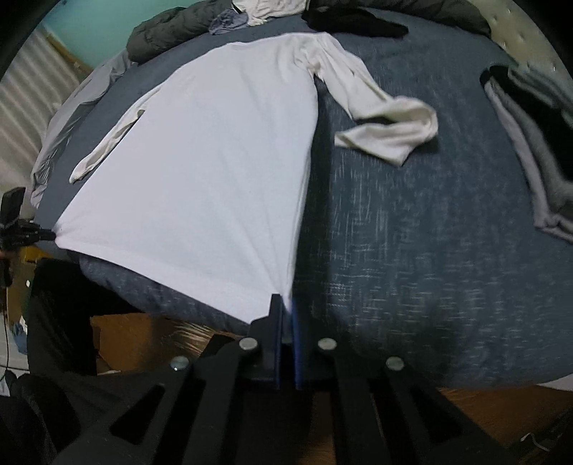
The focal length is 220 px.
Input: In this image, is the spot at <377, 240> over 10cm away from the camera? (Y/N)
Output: Y
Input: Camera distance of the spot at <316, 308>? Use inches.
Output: 7in
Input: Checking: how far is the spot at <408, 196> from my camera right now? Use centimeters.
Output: 19cm
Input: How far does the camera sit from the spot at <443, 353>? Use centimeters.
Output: 13cm
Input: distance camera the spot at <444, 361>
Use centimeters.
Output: 13cm
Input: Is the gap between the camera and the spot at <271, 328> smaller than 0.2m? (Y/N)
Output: Y
